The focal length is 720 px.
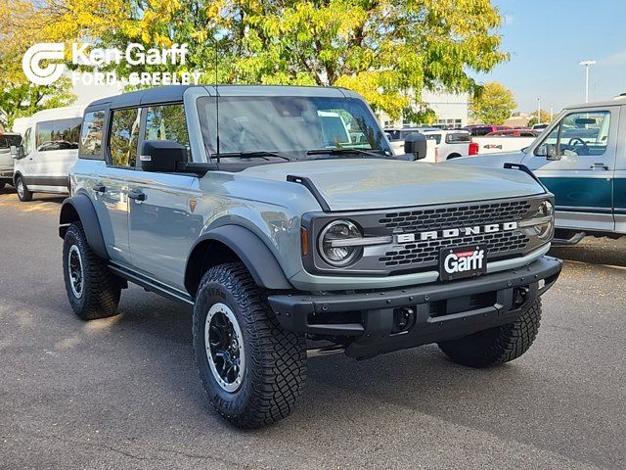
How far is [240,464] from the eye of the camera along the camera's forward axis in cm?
350

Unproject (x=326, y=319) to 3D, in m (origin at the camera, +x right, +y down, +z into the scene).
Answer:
(0.06, 0.41, 3.48)

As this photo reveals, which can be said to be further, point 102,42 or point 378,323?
point 102,42

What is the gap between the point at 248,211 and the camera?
3.84 meters

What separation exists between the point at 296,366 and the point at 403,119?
46.2 ft

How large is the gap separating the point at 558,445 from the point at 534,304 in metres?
0.98

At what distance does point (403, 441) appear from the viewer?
3.71 metres

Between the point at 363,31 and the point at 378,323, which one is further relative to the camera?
the point at 363,31

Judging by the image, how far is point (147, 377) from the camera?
4801 mm

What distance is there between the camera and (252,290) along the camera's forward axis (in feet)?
12.4

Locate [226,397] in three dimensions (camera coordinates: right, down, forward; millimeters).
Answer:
(-475, 887, 3928)

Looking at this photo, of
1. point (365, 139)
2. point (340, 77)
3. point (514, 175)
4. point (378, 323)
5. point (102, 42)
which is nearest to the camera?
point (378, 323)

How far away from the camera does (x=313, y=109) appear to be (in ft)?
17.0

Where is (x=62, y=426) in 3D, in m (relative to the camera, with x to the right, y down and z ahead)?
(-1.40, 1.07, 4.00)

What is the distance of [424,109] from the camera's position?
1625cm

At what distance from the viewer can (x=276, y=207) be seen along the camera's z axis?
3.62m

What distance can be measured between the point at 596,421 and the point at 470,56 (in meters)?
11.7

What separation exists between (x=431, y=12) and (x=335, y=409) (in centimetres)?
1204

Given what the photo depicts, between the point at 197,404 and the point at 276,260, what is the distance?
125cm

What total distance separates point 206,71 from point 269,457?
14.4 metres

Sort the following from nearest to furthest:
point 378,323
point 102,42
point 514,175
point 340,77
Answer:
1. point 378,323
2. point 514,175
3. point 340,77
4. point 102,42

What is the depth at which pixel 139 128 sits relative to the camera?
18.1ft
